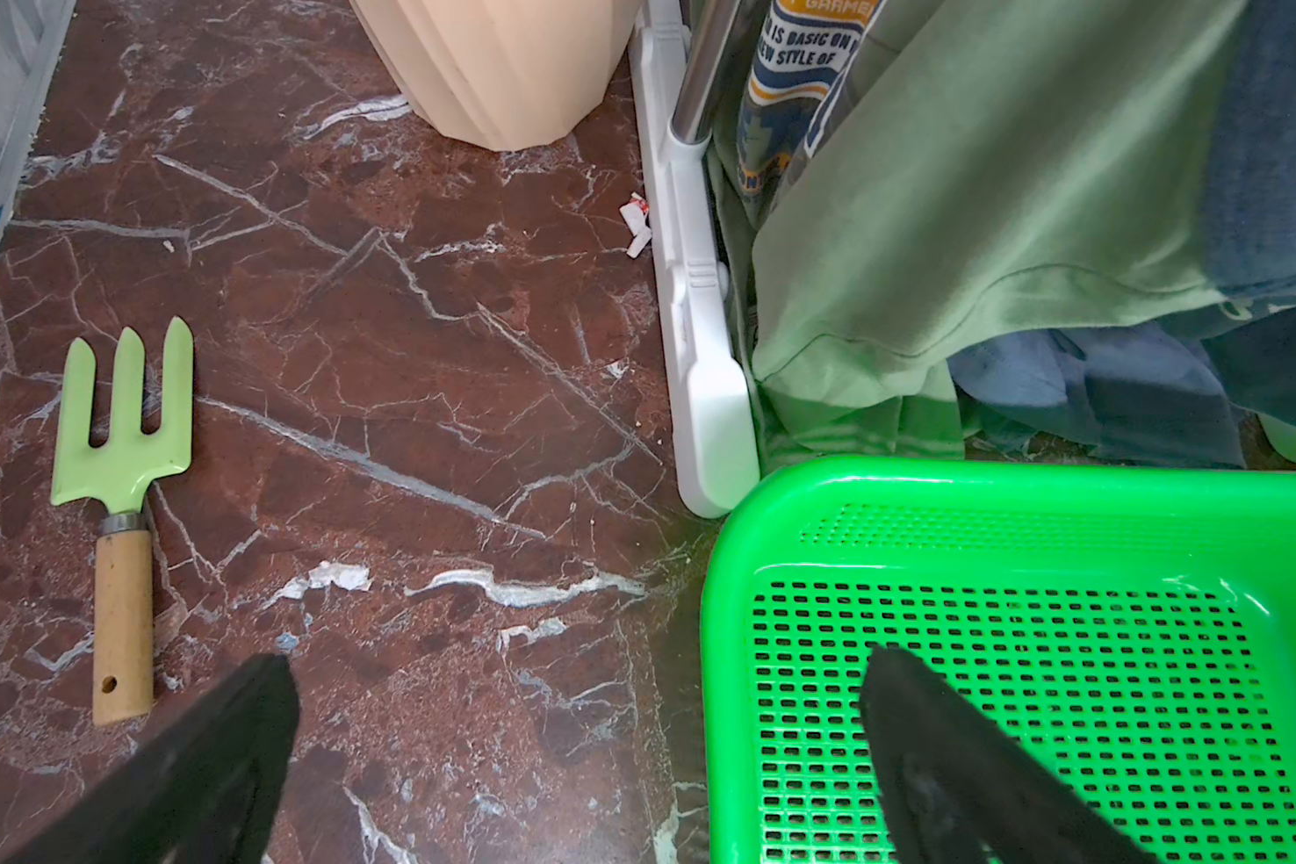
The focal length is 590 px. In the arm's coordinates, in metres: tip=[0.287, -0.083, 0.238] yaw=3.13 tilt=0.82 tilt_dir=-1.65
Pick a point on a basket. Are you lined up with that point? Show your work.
Basket: at (1180, 623)
Going straight down, the gripper lands at: (542, 608)
Gap right in the picture ≈ 0.352 m
Gap up in the picture ≈ -0.009 m
Picture right, in the arm's axes = (cos(yaw), sin(yaw)) = (cos(3.13), sin(3.13)) = (-1.000, 0.012)
Picture up, in the arm's axes = (-sin(yaw), cos(yaw)) = (-0.012, -1.000)
Move = gap right × picture right + gap up × picture up = 0.352 × (-1.000, 0.012) + (-0.009) × (-0.012, -1.000) = (-0.352, 0.013) m
New position = tip + move = (0.287, -0.083) + (-0.352, 0.013) = (-0.065, -0.070) m
Distance to move = √((-0.352)² + 0.013²) = 0.352 m
Lined up (within 0.02 m)? 0.352 ≥ 0.02, so no
